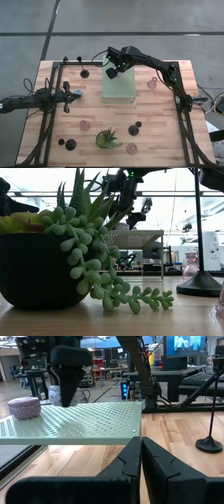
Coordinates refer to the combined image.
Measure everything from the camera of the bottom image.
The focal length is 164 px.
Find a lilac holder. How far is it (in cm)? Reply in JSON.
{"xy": [24, 408], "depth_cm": 37.7}
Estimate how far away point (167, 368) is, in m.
1.201
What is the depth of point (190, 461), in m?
0.427
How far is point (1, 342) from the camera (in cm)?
386.0
